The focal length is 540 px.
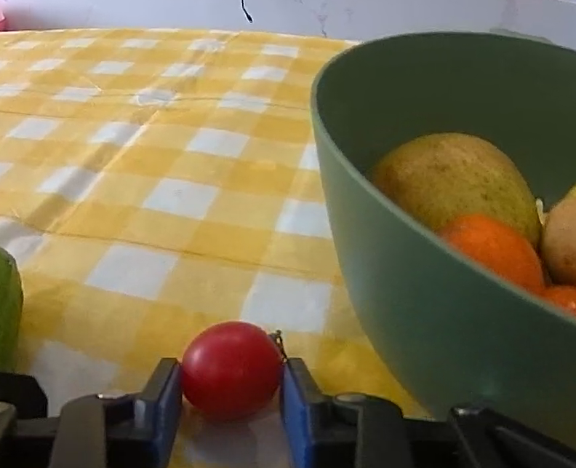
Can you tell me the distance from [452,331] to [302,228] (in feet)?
0.445

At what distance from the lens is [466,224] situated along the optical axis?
133mm

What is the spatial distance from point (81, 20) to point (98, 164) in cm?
162.8

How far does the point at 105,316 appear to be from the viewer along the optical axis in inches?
7.41

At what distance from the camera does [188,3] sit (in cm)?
156.1

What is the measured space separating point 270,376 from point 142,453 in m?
0.051

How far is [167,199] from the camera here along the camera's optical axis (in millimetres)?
250

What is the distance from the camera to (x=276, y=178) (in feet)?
0.880

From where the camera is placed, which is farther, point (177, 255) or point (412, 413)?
point (177, 255)

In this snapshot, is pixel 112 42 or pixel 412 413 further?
pixel 112 42

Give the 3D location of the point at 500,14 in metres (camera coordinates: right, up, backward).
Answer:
(0.639, 0.640, -1.434)

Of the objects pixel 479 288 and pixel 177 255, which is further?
pixel 177 255

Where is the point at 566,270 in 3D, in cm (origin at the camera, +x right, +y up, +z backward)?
(8.4, -1.0, -14.8)

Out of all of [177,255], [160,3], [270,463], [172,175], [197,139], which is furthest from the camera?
[160,3]

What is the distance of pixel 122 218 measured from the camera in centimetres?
23.7

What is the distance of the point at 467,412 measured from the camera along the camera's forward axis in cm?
9.6

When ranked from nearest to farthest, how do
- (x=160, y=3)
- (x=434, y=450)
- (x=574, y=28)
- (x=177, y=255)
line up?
(x=434, y=450) < (x=177, y=255) < (x=574, y=28) < (x=160, y=3)

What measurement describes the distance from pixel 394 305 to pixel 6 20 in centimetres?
202.4

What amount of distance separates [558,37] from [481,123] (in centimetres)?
151.0

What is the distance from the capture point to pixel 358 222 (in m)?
0.124

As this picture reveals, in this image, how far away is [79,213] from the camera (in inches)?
9.39

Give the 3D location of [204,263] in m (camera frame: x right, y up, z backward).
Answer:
(-0.033, -0.012, -0.215)

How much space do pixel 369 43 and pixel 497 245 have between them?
0.334 ft
